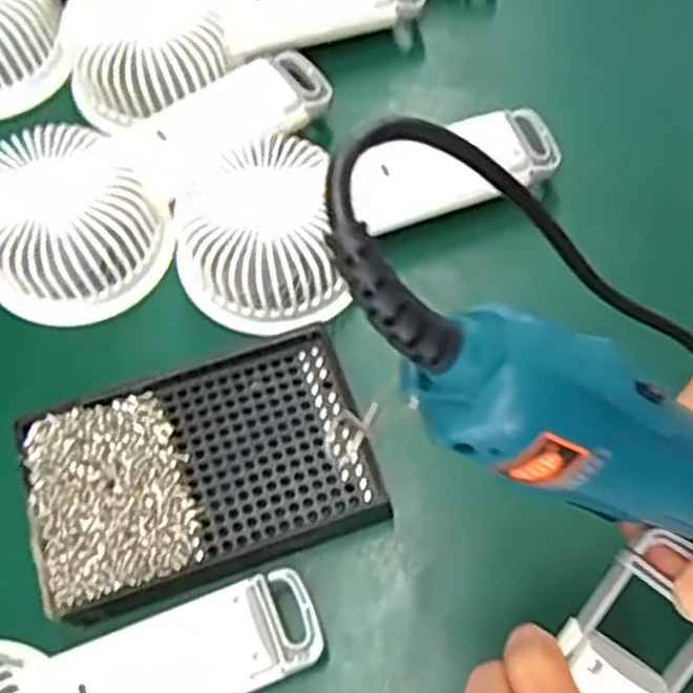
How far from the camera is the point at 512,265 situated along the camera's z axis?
40.2 cm

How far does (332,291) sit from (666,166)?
18.7 cm

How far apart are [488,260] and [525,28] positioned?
5.87 inches

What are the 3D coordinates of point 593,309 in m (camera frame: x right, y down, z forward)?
(0.125, -0.018, 0.402)

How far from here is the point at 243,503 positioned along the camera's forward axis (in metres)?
0.335

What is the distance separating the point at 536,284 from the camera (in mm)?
403

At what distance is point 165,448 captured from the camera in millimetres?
347

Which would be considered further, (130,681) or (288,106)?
(288,106)

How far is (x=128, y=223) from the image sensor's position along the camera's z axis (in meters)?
0.393

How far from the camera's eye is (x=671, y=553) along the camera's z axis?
22.9 cm

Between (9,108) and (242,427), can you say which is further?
(9,108)

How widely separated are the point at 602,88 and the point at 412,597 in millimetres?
291

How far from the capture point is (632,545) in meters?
0.227

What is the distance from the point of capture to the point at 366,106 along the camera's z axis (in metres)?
0.441

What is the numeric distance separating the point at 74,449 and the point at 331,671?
14.0 centimetres

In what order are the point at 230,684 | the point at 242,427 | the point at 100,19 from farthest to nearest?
the point at 100,19, the point at 242,427, the point at 230,684

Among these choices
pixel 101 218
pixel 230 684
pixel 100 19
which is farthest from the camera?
pixel 100 19

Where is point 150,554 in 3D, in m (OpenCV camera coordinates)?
(-0.078, 0.084, 0.323)

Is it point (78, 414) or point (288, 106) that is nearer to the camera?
point (78, 414)

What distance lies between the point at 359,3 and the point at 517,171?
126mm

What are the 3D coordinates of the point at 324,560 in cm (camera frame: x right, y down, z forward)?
(-0.9, 8.9, 32.7)

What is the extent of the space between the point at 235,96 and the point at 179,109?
0.028 metres

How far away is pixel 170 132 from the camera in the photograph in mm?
407
